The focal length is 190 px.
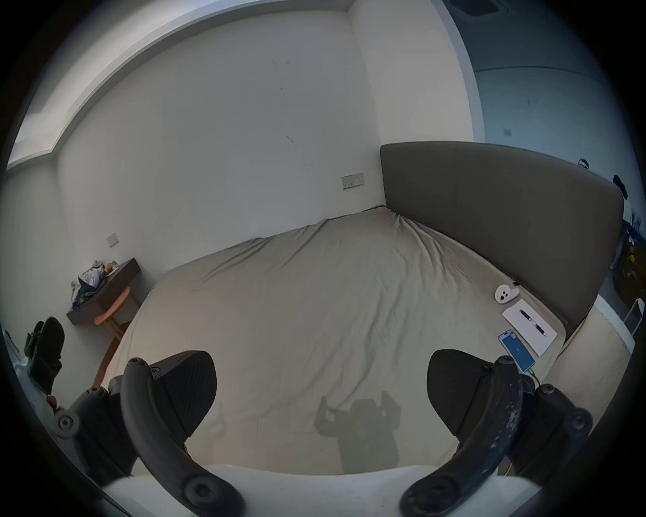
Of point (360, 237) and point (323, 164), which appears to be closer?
point (360, 237)

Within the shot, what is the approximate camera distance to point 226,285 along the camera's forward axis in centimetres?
92.7

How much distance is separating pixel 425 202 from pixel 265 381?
1150 mm

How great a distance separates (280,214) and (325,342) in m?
1.047

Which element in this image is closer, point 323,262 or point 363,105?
point 323,262

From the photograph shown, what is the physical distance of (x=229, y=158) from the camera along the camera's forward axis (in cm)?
107.9

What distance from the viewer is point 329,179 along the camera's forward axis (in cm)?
132.2

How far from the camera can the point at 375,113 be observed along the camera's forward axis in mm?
1146

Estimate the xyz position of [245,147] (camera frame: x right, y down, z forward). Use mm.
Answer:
(-524, -750, 1076)

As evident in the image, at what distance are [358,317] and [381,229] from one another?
70.0 cm

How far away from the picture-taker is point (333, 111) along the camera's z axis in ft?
3.571

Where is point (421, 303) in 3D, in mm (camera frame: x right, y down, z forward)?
(336, 151, 589)

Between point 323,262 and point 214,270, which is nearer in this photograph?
point 323,262

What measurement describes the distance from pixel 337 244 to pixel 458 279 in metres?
0.659

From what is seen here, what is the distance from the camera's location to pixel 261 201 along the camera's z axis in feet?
4.193

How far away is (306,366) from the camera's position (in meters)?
0.486

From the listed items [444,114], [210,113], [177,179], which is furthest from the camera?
[177,179]

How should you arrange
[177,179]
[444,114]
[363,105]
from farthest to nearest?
[363,105], [177,179], [444,114]

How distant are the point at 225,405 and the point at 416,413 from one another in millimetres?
501

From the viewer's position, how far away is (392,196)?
1.320m

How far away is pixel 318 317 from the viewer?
640 mm

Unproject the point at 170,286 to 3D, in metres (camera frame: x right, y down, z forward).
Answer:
(-1.075, 0.190, 1.051)

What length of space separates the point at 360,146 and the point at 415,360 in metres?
1.384
